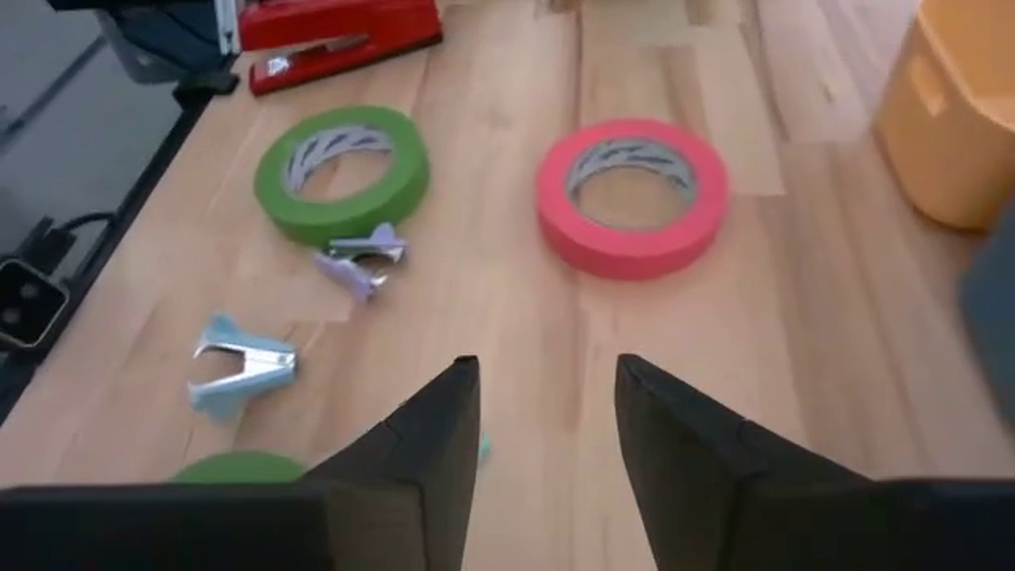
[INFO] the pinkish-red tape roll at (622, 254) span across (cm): 11.3
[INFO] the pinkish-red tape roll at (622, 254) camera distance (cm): 29.2
